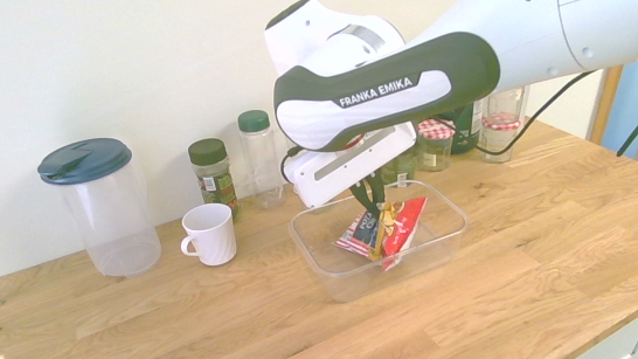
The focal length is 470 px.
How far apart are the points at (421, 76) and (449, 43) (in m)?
0.04
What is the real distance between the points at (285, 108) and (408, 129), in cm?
25.9
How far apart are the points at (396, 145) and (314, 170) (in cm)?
13.3
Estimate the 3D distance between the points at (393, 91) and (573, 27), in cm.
14.6
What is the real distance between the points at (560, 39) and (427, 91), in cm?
10.6
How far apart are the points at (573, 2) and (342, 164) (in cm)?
39.7
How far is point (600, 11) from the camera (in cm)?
31.1
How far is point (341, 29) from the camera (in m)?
0.52
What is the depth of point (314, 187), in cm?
67.6
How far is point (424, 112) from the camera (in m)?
0.41
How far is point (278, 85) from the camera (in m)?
0.49
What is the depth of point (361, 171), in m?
0.70
